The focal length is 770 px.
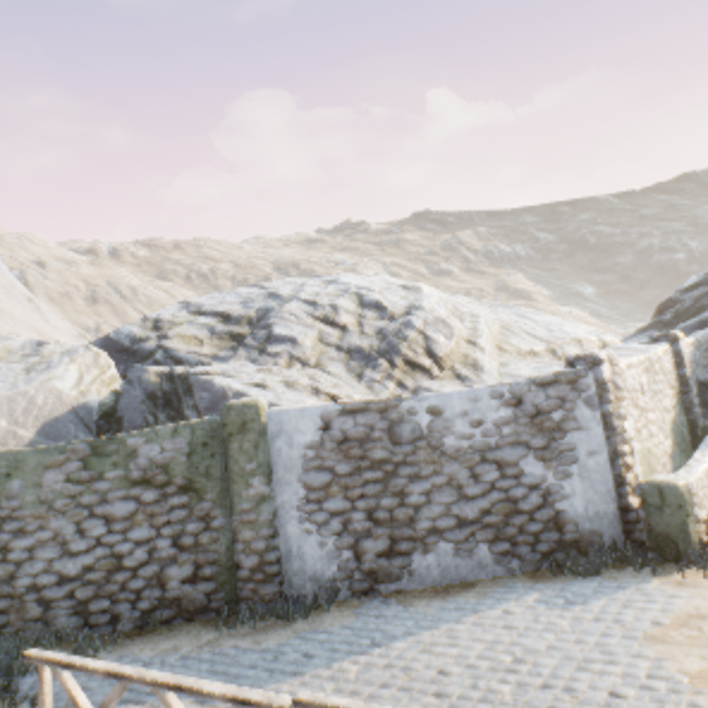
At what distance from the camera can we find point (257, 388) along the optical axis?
52.8 ft

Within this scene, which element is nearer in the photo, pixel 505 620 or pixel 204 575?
pixel 505 620

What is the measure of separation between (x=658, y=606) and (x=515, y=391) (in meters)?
3.66

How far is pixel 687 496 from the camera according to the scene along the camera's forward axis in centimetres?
1270

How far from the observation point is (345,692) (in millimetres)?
9795

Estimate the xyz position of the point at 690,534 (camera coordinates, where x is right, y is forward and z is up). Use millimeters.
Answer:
(5091, 12602, -2589)

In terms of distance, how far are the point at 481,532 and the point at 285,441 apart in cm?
347

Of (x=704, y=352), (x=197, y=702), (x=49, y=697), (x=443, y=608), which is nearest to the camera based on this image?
(x=49, y=697)

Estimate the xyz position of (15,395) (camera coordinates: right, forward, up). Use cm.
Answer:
(-697, 1606, -75)

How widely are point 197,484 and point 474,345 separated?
1134 centimetres

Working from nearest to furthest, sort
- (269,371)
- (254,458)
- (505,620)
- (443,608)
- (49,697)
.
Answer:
(49,697)
(505,620)
(443,608)
(254,458)
(269,371)

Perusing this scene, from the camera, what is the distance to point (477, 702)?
9.13 meters

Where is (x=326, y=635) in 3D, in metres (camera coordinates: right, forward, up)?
(-0.41, 11.70, -3.75)

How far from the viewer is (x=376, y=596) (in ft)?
42.9

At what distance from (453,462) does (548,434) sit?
1.66 meters

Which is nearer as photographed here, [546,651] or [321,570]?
[546,651]

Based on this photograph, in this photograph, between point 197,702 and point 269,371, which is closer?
point 197,702

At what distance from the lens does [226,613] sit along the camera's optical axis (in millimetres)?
13054

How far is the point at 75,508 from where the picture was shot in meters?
13.0

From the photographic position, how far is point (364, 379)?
64.7ft

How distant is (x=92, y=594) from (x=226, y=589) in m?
2.11

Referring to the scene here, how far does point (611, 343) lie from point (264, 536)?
17600mm

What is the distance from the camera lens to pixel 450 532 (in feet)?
43.4
